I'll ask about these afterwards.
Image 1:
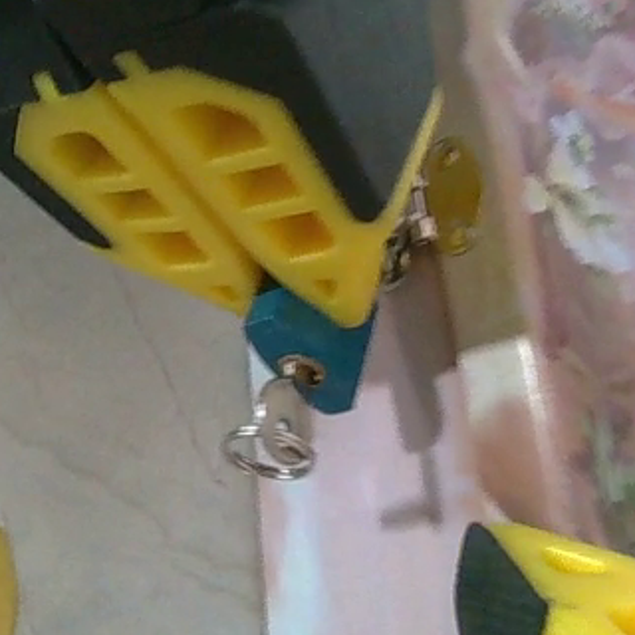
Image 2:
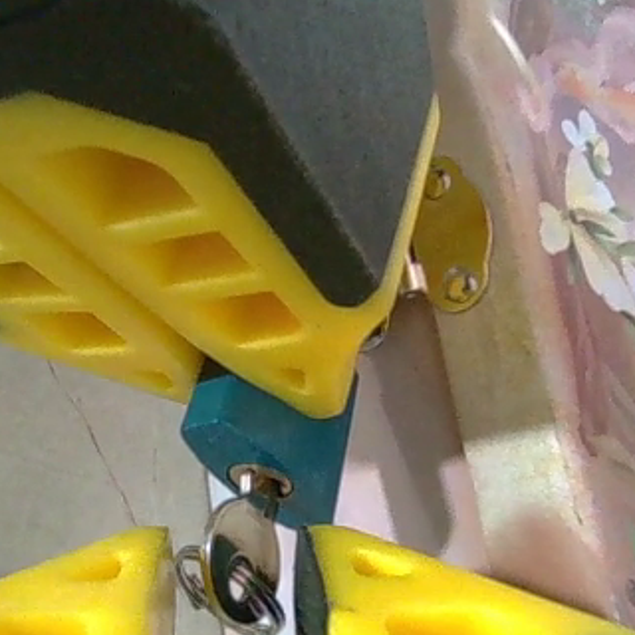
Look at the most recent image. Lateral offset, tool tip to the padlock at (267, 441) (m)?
0.003 m right
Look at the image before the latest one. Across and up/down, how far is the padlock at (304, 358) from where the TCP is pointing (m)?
0.010 m right, 0.007 m up
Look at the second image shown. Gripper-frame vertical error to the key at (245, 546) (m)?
0.003 m up
